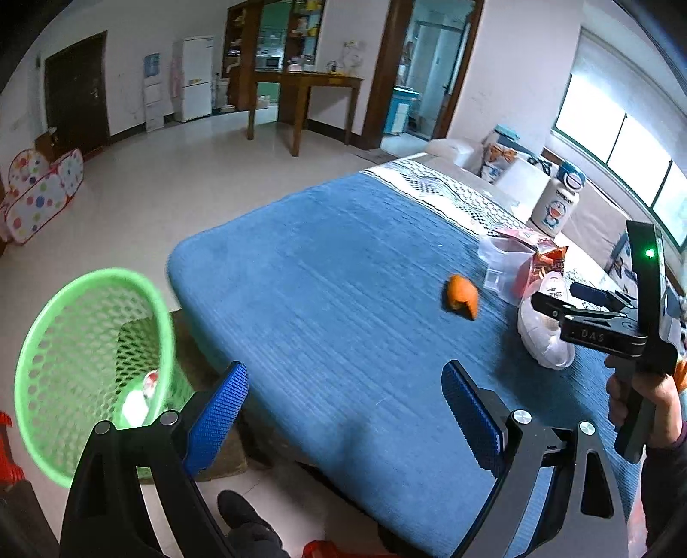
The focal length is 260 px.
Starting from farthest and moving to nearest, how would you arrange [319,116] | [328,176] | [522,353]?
[319,116], [328,176], [522,353]

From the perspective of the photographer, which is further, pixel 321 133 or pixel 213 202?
pixel 321 133

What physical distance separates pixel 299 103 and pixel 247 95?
2443mm

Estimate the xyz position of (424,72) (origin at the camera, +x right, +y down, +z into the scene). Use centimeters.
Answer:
(126.7, -340.9, 291.5)

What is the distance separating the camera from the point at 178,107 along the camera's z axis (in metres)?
2.700

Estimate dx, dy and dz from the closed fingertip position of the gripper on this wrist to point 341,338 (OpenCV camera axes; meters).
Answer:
(0.000, 0.003, 0.079)

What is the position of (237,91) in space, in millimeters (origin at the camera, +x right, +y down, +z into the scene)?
(-1673, -3176, 3056)

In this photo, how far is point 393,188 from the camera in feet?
1.325

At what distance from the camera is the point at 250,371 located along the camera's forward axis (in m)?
0.182

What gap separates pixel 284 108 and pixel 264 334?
11.512 feet

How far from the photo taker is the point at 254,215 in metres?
0.297

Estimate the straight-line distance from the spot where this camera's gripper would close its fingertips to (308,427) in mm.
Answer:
71

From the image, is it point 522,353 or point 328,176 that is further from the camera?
point 328,176

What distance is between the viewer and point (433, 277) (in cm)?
27.6

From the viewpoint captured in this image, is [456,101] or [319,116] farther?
[319,116]

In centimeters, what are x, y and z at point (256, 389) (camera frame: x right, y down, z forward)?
(-6.3, 7.2, 17.7)

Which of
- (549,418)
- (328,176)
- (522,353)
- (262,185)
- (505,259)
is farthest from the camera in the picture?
(328,176)

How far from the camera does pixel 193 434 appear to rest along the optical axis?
0.206 ft

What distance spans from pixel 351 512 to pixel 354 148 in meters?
2.817

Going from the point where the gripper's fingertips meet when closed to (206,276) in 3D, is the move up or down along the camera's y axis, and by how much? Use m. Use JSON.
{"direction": "up", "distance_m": 0.049}

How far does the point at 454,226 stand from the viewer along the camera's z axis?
35.9cm

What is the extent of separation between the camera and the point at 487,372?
205 millimetres

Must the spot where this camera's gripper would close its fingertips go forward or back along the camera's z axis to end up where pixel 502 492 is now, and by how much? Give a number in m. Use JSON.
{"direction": "back", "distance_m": 0.092}

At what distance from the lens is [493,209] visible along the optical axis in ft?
1.416

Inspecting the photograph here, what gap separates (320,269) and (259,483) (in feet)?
2.253

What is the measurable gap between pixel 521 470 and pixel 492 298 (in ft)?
0.863

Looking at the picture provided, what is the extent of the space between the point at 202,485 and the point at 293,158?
2302 millimetres
